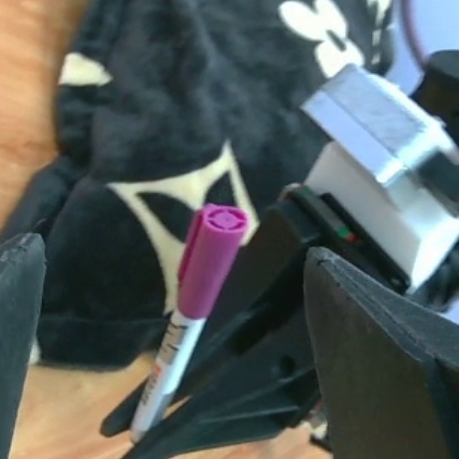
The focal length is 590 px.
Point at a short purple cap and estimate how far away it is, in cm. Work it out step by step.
Pixel: (217, 230)
Opposite edges: (186, 251), (229, 270)
Apparent span = √((229 - 186)² + (270 - 251)²) = 47 px
True span ≈ 1.3 cm
Depth = focal length × true span / apparent span = 590 × 1.3 / 47 = 16.3 cm
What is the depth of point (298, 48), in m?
0.521
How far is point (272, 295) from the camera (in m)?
0.232
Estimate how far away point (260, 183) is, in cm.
45.4
